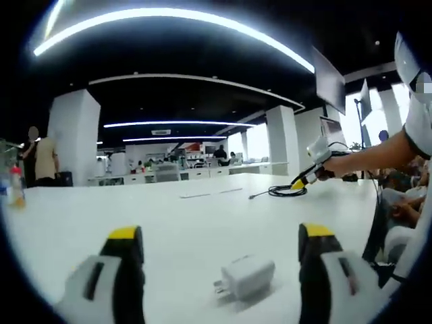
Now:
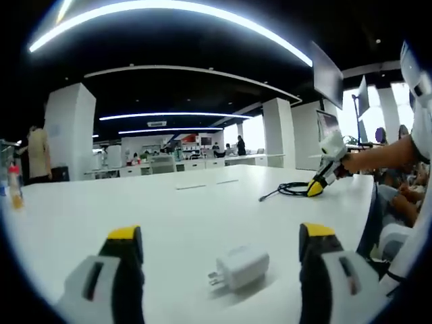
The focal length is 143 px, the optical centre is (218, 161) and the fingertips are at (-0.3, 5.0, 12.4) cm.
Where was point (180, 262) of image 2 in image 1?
[184, 270]
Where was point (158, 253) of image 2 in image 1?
[161, 260]
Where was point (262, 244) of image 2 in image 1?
[266, 253]
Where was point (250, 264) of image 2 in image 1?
[255, 273]
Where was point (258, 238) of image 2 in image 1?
[262, 247]
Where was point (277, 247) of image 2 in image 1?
[282, 255]
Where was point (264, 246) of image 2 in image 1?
[268, 255]
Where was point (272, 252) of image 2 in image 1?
[276, 260]
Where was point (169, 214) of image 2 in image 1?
[173, 222]
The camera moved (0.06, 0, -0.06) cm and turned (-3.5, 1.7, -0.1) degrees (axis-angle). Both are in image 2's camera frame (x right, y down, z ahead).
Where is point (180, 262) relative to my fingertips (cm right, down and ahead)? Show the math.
Match in image 1: (184, 270)
Lens distortion: too large to triangulate
Depth ≈ 14.9 cm
Right of the camera ≈ -5.1 cm
Down from the camera ≈ 13.3 cm
From the fingertips = (right, down, depth) − fingertips = (-5.1, 13.3, 14.9) − (-0.3, 5.0, 12.4) = (-4.8, 8.3, 2.5) cm
Between the fingers? no
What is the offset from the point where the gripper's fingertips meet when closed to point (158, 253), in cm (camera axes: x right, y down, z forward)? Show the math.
Match in image 1: (161, 260)
Lens distortion: too large to triangulate
Depth ≈ 16.3 cm
Right of the camera ≈ -8.9 cm
Down from the camera ≈ 13.4 cm
From the fingertips = (right, down, depth) − fingertips = (-8.9, 13.4, 16.3) − (-0.3, 5.0, 12.4) = (-8.6, 8.4, 3.9) cm
Between the fingers? no
